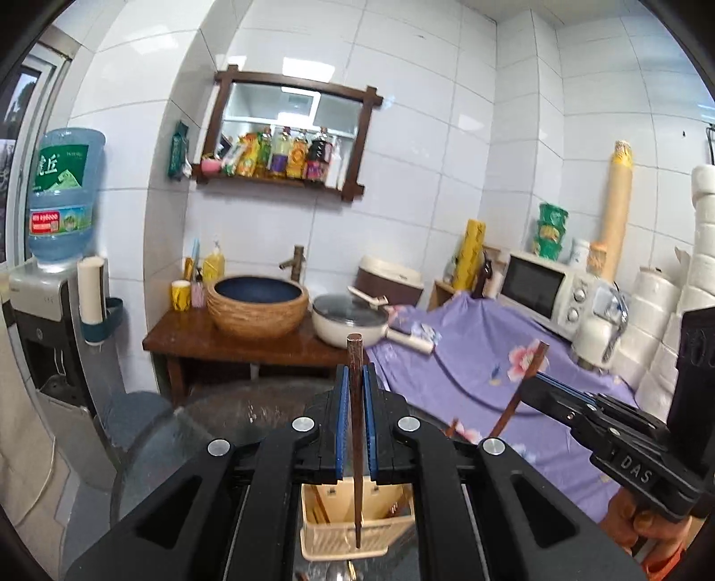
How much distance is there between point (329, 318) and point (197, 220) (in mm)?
750

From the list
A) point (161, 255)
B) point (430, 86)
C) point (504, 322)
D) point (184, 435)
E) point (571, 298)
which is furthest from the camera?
point (430, 86)

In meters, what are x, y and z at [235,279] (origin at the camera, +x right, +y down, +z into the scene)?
(-0.492, -0.085, 1.038)

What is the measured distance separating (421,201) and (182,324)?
120.3cm

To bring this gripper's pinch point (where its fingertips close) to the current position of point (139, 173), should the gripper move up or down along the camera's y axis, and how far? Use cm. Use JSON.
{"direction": "up", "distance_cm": 42.5}

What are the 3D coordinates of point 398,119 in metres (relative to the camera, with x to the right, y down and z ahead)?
(0.202, -0.873, 1.106)

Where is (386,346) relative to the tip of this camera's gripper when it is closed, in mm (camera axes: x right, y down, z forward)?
(107, 128, 837)

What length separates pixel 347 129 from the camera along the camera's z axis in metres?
1.08

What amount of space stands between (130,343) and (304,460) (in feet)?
3.42

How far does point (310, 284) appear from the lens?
127.1 centimetres

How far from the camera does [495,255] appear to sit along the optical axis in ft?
3.87

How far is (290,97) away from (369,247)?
0.82m

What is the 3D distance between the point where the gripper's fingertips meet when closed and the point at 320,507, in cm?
27.8

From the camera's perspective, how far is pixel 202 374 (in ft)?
3.05

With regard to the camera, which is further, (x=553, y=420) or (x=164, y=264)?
(x=164, y=264)

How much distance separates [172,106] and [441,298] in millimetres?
1481

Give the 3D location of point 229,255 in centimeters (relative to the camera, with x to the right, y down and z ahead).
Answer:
(-56.9, -19.9, 111.9)

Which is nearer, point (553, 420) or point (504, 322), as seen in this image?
point (553, 420)

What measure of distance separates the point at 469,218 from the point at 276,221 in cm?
101.2

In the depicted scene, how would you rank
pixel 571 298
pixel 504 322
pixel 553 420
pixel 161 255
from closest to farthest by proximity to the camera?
pixel 553 420
pixel 571 298
pixel 161 255
pixel 504 322

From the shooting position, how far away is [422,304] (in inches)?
58.11

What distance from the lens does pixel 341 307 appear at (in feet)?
3.25

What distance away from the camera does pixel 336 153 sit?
102.9cm

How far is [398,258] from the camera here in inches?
53.18

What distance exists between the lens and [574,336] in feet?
2.35

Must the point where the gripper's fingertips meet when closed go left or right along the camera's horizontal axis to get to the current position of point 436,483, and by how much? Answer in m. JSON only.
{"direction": "right", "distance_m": 0.020}
